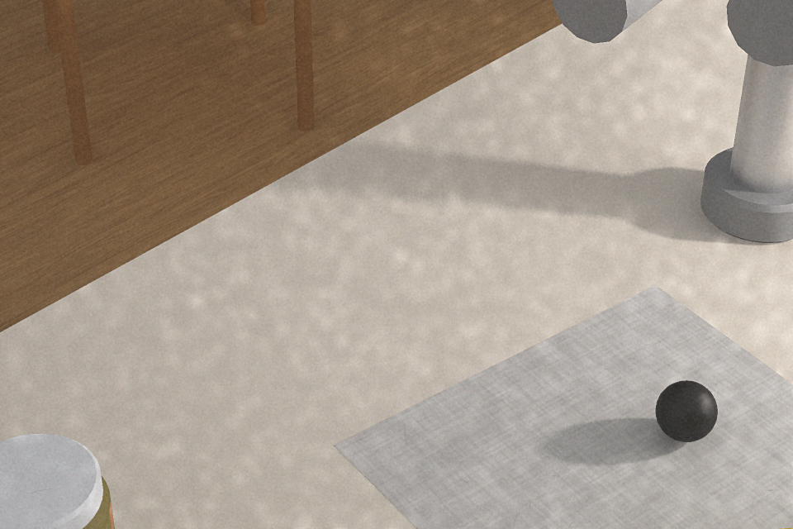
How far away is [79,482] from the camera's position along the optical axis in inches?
33.10

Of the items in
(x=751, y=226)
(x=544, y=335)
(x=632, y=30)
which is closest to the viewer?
(x=544, y=335)

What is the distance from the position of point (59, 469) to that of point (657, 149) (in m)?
0.657

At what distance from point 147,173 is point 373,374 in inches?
64.54

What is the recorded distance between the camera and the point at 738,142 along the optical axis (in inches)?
48.21

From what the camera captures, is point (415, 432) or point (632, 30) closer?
point (415, 432)

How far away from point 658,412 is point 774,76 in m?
0.276

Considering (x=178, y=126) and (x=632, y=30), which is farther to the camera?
(x=178, y=126)

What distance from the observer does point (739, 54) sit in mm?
1460

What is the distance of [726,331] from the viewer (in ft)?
3.786

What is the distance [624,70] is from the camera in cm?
143.7

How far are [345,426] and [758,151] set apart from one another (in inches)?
15.00

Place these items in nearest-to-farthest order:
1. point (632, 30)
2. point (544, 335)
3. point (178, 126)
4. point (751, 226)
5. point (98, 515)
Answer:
1. point (98, 515)
2. point (544, 335)
3. point (751, 226)
4. point (632, 30)
5. point (178, 126)

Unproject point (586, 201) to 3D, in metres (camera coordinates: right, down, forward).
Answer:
(0.149, -0.049, 1.279)

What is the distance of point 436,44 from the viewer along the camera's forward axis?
9.943 ft

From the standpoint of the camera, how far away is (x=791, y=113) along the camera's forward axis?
118.5 cm

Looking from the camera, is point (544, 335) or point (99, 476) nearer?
point (99, 476)

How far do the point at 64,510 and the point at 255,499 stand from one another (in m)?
0.214

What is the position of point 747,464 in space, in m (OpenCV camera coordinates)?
(0.226, 0.128, 1.049)

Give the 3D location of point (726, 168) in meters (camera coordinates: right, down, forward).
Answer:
(0.253, -0.074, 1.255)

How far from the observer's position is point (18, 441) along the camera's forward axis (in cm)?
86.4

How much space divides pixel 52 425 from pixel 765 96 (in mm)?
553

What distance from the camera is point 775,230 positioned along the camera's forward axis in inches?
48.23
